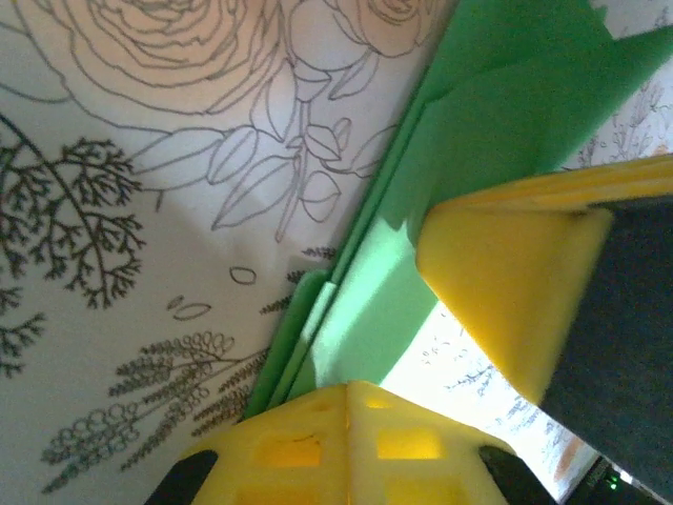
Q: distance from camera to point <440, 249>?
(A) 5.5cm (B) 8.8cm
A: (B) 8.8cm
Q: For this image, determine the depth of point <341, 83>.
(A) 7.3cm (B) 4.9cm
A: (A) 7.3cm
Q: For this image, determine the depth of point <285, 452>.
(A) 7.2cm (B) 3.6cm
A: (A) 7.2cm
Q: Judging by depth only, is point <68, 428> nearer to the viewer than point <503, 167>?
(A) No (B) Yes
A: (B) Yes
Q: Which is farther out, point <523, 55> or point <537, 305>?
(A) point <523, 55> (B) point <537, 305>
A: (A) point <523, 55>
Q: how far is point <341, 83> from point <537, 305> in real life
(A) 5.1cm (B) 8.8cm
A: (A) 5.1cm
